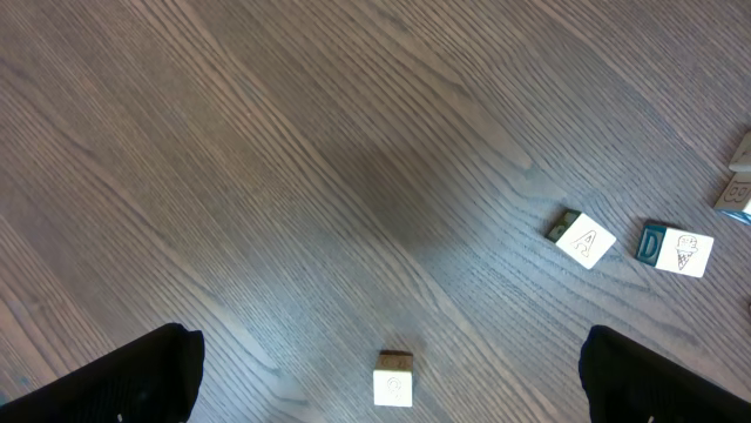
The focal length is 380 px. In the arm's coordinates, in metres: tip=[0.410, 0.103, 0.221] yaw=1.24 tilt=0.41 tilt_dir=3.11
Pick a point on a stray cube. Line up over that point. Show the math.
Stray cube: at (392, 374)
Spot straight below the gripper: (410, 235)
Error right in the image ≈ -0.012 m
Error up in the image ≈ -0.108 m
Image right, in the arm's axes = (cos(yaw), sin(yaw)) = (cos(1.24), sin(1.24)) = (0.325, 0.946)
Image up, in the arm's axes = (-sin(yaw), cos(yaw)) = (-0.946, 0.325)
Move = error right · image right + error up · image up = -0.012 · (0.325, 0.946) + (-0.108) · (-0.946, 0.325) = (0.098, -0.046) m
New position = tip + move = (0.410, 0.103) + (0.098, -0.046) = (0.508, 0.057) m
Distance to move = √(0.098² + (-0.046)²) = 0.108 m
Lined up already (within 0.02 m)? 0.108 ≥ 0.02, so no
